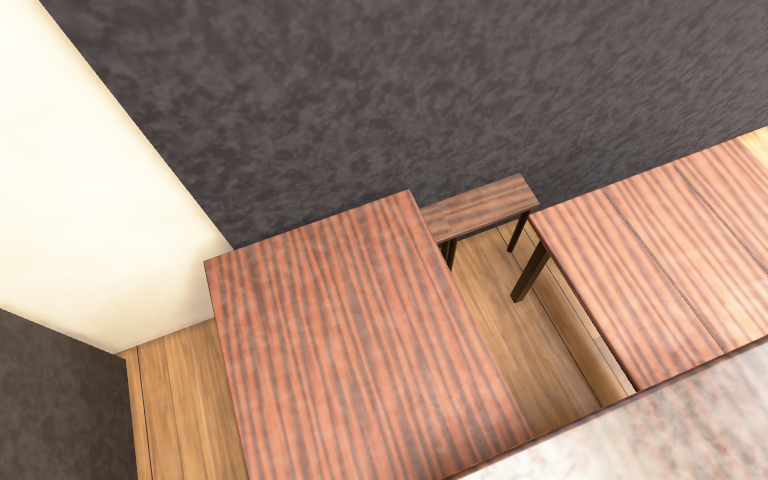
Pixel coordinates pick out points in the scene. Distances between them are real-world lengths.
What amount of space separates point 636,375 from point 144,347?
2.144 meters

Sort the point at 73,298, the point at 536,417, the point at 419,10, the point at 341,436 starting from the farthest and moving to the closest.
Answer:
the point at 536,417
the point at 73,298
the point at 341,436
the point at 419,10

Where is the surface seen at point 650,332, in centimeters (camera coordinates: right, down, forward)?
(83.1, 28.9, 139.3)

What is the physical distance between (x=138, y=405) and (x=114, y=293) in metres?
0.644

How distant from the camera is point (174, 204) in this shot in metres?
1.488

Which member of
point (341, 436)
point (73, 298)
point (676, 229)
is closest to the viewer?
point (341, 436)

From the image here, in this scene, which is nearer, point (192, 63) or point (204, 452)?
point (192, 63)

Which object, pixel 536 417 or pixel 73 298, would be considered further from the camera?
pixel 536 417

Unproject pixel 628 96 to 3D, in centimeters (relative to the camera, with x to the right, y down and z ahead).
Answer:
(99.1, -58.2, 181.0)

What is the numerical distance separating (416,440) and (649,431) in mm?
598

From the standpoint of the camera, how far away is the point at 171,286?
1896mm

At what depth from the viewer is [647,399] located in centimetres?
100.7

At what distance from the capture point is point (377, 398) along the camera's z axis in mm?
1345

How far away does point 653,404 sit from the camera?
3.287 feet

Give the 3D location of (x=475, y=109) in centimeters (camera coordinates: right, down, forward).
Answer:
(31.2, -44.4, 152.1)

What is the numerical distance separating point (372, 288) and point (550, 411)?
3.581ft

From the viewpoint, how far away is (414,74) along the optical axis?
4.219 feet

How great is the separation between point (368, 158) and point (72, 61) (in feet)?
2.768

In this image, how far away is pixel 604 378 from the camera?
2.039 m

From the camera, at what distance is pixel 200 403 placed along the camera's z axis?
2082 millimetres

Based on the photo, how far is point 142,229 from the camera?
153.3 centimetres

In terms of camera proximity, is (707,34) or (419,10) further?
(707,34)

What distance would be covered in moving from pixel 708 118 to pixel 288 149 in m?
2.167
